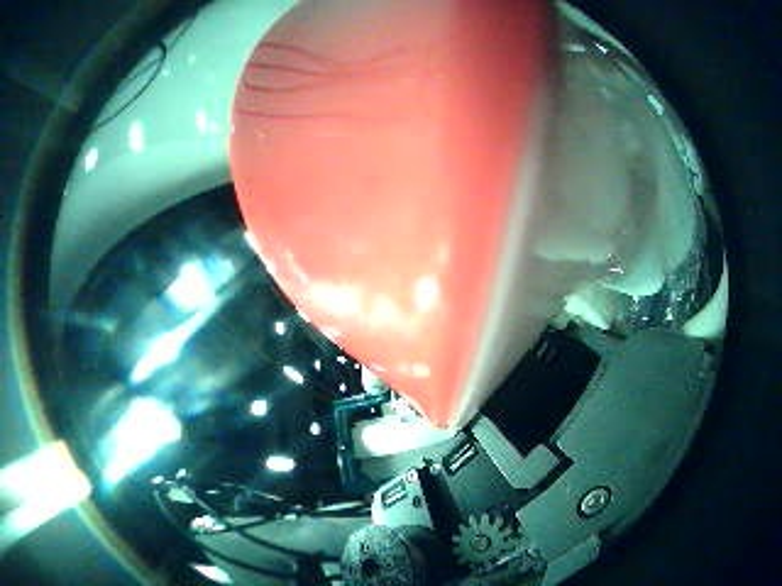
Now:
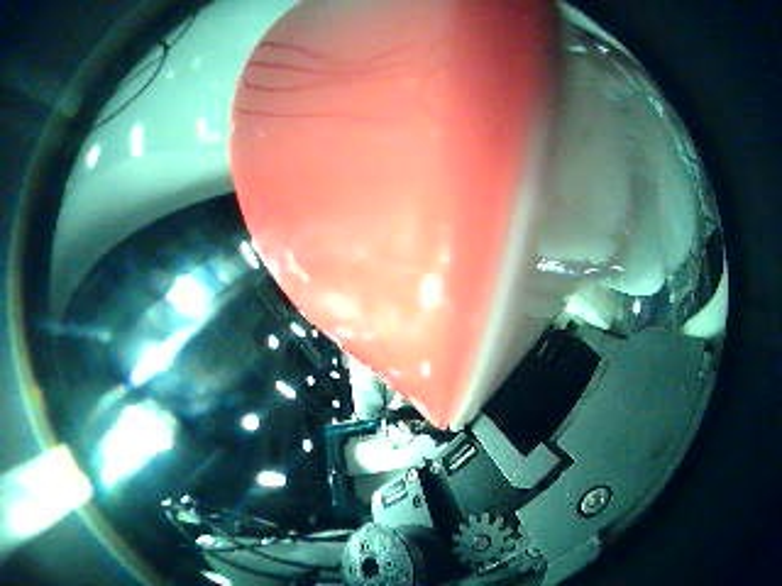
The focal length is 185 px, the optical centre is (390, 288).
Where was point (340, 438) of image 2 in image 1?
[349, 414]
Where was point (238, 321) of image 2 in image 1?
[244, 308]
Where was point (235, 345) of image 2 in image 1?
[243, 332]
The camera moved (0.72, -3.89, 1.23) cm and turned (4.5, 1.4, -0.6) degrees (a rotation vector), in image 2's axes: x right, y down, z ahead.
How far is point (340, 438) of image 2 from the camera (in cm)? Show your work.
Match in image 1: (349, 414)
Lens distortion: too large to triangulate
Depth ≈ 57.7 cm
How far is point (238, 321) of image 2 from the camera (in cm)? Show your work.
Match in image 1: (244, 308)
Lens distortion: too large to triangulate
Depth ≈ 274.0 cm
